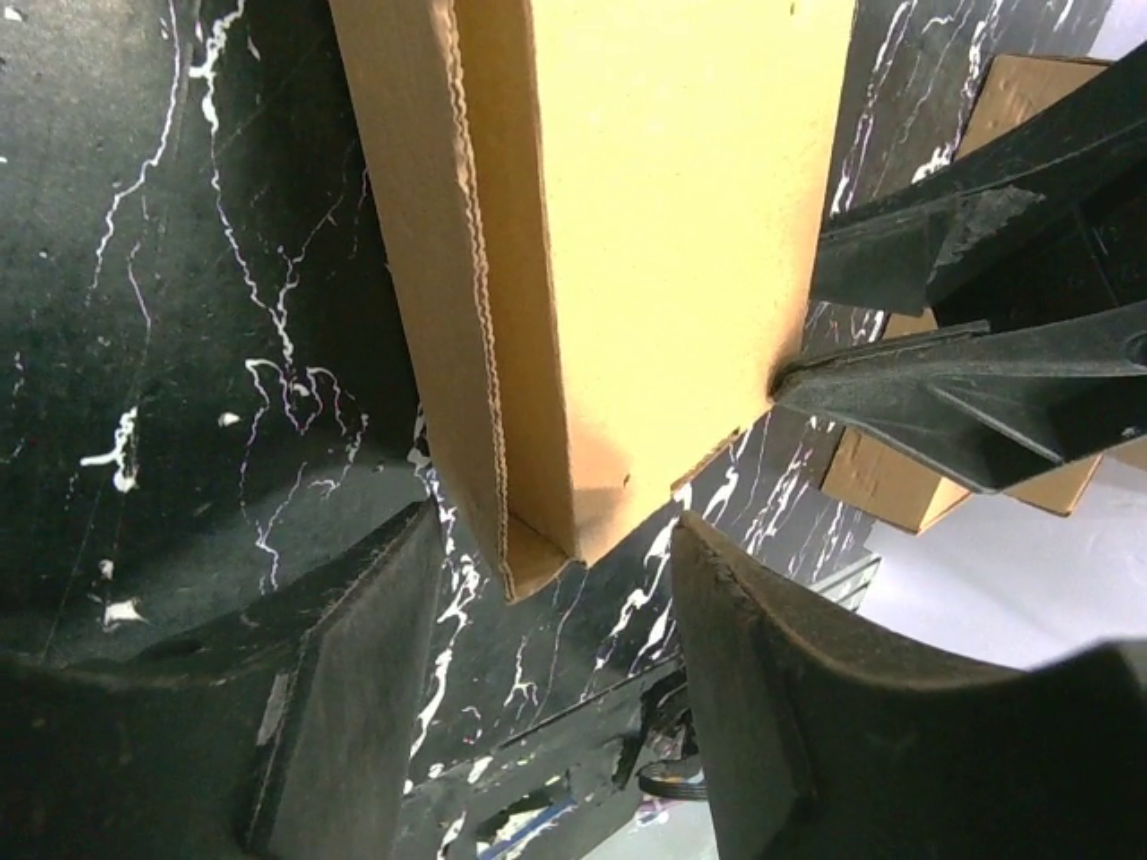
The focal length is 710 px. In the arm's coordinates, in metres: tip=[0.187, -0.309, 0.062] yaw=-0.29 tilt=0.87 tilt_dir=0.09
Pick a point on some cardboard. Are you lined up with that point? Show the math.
Cardboard: pixel (599, 171)
Going straight down, the gripper lands at: (551, 524)
Offset right in the image ≈ 0.003 m
Offset up in the image ≈ 0.073 m
Image right, in the arm's axes = (cos(yaw), sin(yaw)) = (cos(-0.29), sin(-0.29)) = (0.958, -0.286)
Image up, in the arm's axes = (-sin(yaw), cos(yaw)) = (0.286, 0.958)
Move = offset right × image right + offset up × image up = 0.003 × (0.958, -0.286) + 0.073 × (0.286, 0.958) = (0.024, 0.069) m
Target = tip + move = (0.187, -0.309) + (0.024, 0.069) = (0.211, -0.240) m
Length of the move = √(0.024² + 0.069²) = 0.073 m
Lined up (within 0.02 m)? 0.073 ≥ 0.02, so no
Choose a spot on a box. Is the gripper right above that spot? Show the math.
Box: pixel (882, 482)
Going straight down, the gripper lands at: (551, 524)
Offset right in the image ≈ 0.298 m
Offset up in the image ≈ -0.159 m (measured in the arm's xy plane; from this camera angle, the point appears above the landing spot)
Image right, in the arm's axes = (cos(yaw), sin(yaw)) = (cos(-0.29), sin(-0.29)) = (0.958, -0.286)
Image up, in the arm's axes = (-sin(yaw), cos(yaw)) = (0.286, 0.958)
Move = offset right × image right + offset up × image up = 0.298 × (0.958, -0.286) + (-0.159) × (0.286, 0.958) = (0.240, -0.238) m
Target = tip + move = (0.187, -0.309) + (0.240, -0.238) = (0.427, -0.547) m
Length of the move = √(0.240² + (-0.238)²) = 0.338 m
Lined up (within 0.02 m)? 0.338 ≥ 0.02, so no
